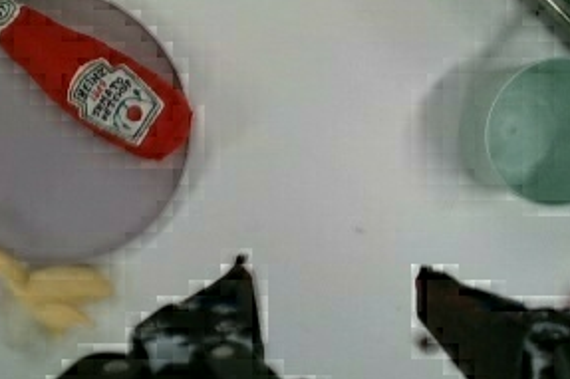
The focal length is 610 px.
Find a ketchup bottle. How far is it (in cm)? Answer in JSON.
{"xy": [118, 98], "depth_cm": 49.5}
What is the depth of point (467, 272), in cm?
57.4
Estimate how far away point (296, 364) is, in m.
0.565
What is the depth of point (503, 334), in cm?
13.6
